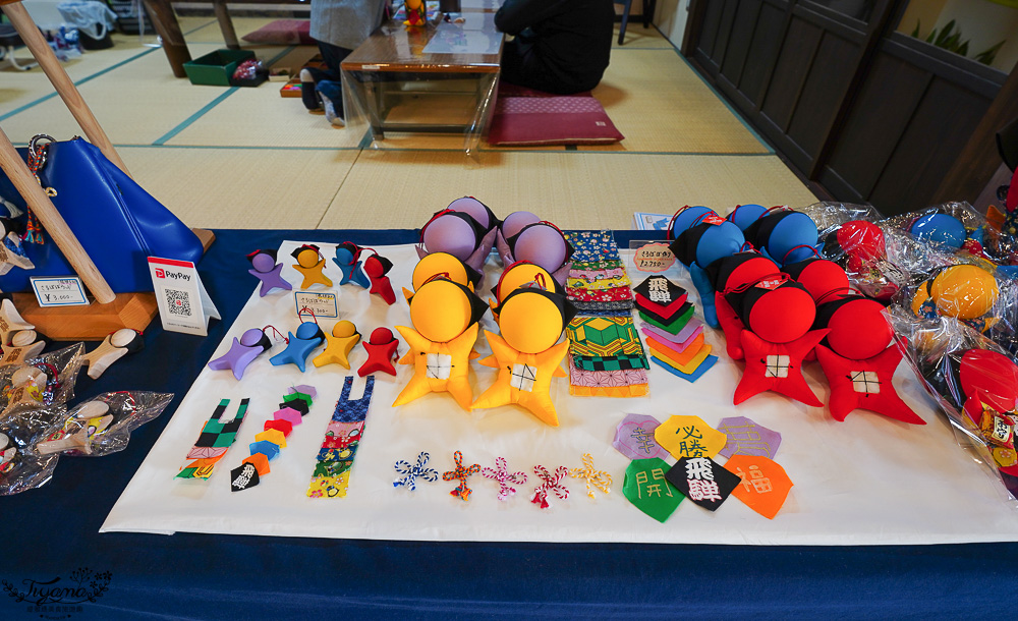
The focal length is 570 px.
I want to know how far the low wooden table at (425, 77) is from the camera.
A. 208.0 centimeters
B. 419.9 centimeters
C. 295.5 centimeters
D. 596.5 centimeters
A
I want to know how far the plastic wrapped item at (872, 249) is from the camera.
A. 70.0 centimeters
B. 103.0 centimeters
B
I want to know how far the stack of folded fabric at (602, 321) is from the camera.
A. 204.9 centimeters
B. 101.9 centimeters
B
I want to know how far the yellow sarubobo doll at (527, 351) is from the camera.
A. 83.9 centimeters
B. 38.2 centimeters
A
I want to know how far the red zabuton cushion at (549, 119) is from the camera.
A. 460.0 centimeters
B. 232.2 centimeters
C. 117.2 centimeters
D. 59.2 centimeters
B
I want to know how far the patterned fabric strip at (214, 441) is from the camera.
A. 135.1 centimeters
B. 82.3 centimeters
B
